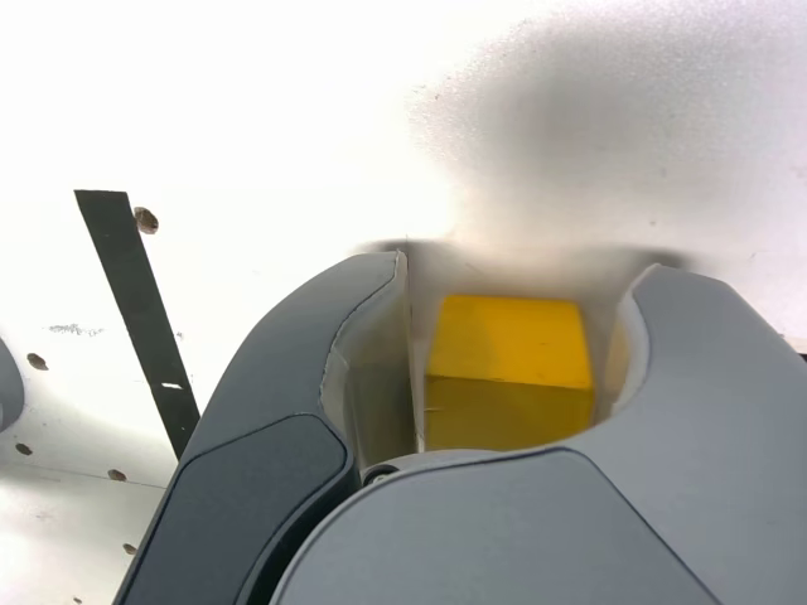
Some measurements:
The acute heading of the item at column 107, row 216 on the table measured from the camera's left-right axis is 87 degrees.
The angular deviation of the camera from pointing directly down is 32 degrees.
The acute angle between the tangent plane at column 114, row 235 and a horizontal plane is 0 degrees.
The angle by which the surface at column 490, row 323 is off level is 89 degrees.
